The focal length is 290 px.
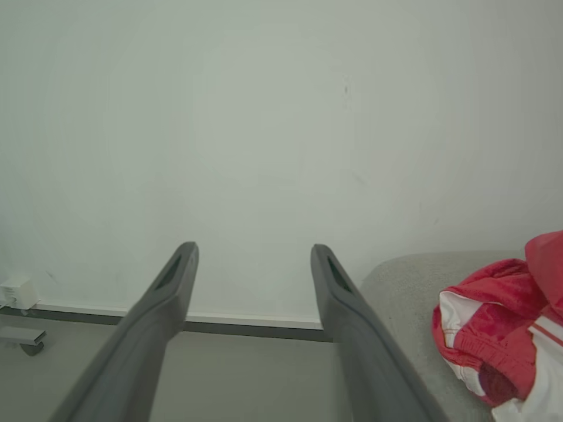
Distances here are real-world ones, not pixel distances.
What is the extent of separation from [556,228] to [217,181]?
67.1 centimetres

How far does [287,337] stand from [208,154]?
1.694 feet

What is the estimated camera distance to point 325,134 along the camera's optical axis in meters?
0.560

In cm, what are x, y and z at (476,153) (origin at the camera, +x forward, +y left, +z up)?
(53.5, -34.4, 10.2)

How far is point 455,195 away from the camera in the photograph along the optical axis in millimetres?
566

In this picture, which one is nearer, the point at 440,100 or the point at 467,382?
the point at 467,382

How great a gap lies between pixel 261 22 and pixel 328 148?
24.7 centimetres

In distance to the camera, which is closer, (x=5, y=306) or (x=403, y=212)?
(x=403, y=212)

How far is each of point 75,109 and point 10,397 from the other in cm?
73.5

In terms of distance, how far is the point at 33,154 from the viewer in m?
0.663

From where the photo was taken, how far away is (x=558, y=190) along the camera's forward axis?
1.752 ft

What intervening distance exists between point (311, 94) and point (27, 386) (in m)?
0.983

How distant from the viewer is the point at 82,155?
64.4 cm

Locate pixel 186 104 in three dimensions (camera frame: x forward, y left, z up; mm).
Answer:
(573, 192, 215)

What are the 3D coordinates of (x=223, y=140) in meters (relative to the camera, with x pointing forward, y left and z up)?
(0.590, 0.122, 0.144)

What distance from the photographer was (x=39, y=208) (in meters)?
0.719

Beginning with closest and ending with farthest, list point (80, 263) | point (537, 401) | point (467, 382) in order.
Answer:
point (537, 401), point (467, 382), point (80, 263)

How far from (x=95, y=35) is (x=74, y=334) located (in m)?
0.831

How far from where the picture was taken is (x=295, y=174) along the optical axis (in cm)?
59.5

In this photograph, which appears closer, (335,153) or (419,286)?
(419,286)

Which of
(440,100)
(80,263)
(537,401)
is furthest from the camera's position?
(80,263)

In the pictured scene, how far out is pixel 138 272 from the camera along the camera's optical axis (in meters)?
0.750

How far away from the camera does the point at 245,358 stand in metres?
0.699
